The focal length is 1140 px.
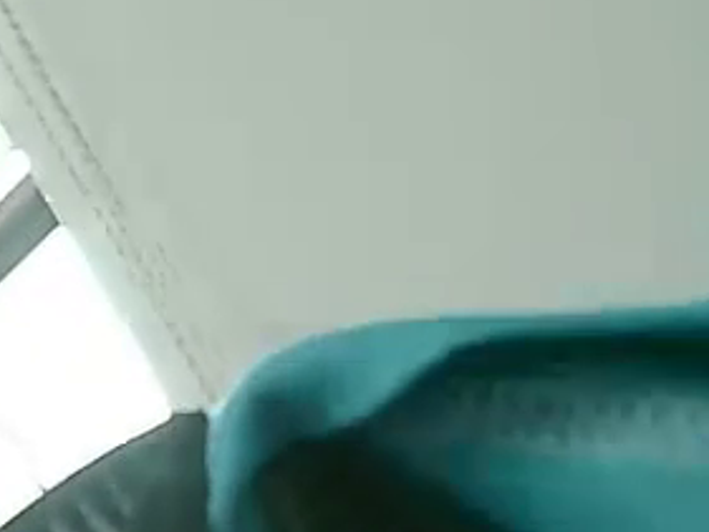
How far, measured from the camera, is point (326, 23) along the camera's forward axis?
0.69 m

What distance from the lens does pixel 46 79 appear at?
0.80 metres

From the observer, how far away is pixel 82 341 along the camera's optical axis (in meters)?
1.40

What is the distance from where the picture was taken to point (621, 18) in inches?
23.90

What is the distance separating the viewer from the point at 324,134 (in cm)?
70.0

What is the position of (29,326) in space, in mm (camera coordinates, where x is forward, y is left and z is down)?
(1423, 412, 77)

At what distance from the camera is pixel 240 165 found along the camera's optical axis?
73.2 centimetres

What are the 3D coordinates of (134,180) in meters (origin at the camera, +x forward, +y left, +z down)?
(0.773, 0.151, -0.059)

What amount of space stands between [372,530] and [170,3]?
2.191 ft

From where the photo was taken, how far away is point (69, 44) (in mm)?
783

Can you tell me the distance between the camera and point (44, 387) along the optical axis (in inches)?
56.15

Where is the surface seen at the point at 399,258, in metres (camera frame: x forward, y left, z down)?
(0.691, -0.027, -0.005)

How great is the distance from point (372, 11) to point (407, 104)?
0.195ft

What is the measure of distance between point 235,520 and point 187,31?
2.106ft

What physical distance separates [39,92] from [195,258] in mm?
173

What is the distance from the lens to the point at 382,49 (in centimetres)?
67.4

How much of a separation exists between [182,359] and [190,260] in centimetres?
7.1
